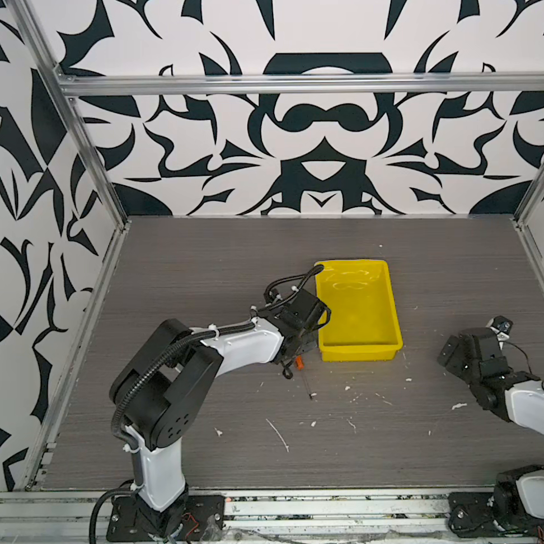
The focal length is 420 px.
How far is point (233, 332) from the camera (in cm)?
59.7
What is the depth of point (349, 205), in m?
1.264
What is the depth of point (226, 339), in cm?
56.8
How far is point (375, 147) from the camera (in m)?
1.109
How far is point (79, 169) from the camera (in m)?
1.092
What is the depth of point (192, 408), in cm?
52.5
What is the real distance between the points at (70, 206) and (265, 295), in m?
0.558
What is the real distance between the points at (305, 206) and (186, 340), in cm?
77.2
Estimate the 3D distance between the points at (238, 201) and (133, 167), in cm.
29.7
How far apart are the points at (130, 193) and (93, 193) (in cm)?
9.7
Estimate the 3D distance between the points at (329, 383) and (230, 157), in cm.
63.4
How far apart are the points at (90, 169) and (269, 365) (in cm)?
69.1
